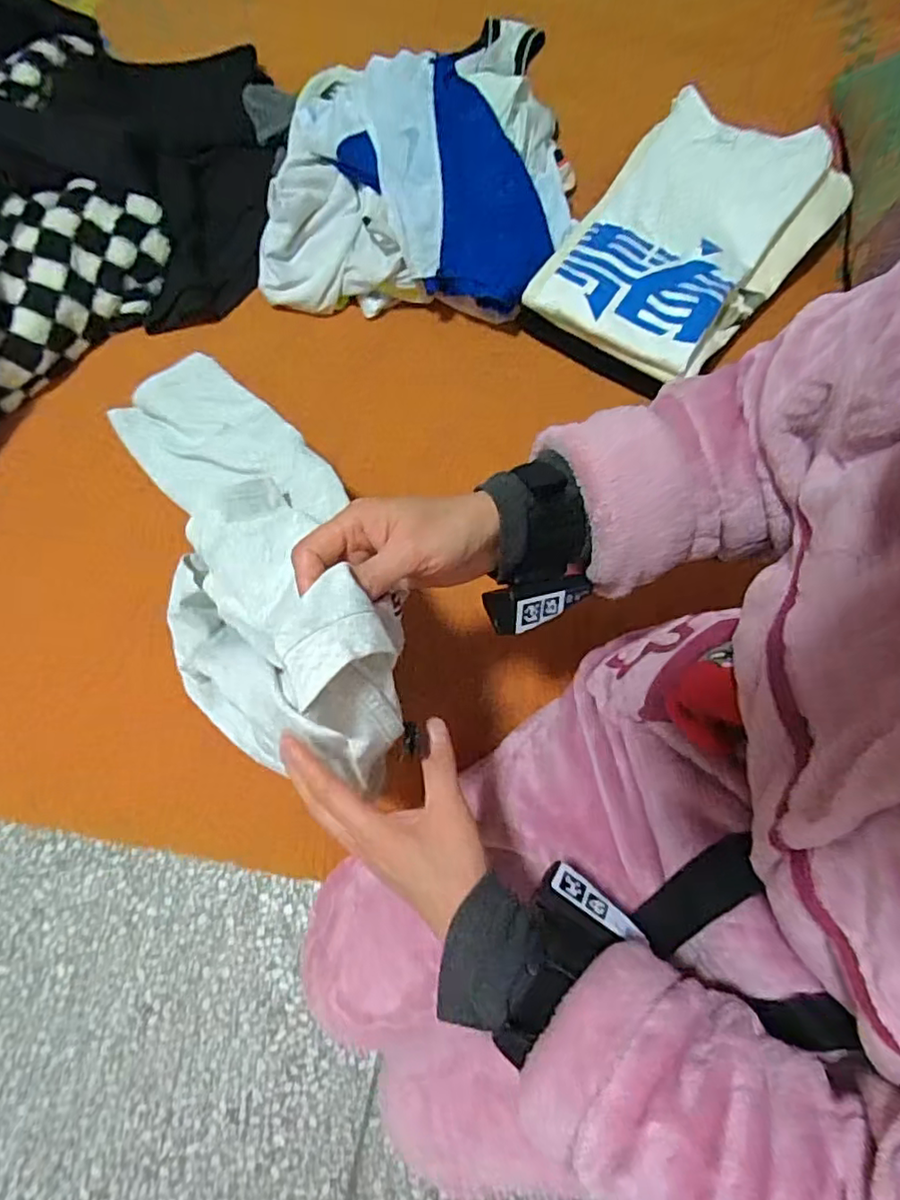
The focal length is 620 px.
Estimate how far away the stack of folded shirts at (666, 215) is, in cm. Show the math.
Edge pixels: (818, 125), (628, 365)
Physical span ≈ 34.0 cm
Span in the image = sqrt((818 - 628)^2 + (365 - 125)^2) = 306 px
Distance from the camera = focal length * physical span / span in the image = 620 * 34.0 / 306 = 68.9 cm
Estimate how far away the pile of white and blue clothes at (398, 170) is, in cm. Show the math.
Edge pixels: (270, 180), (575, 180)
Physical span ≈ 36.6 cm
Span in the image = 575 - 270 = 305 px
Distance from the camera = focal length * physical span / span in the image = 620 * 36.6 / 305 = 74.4 cm
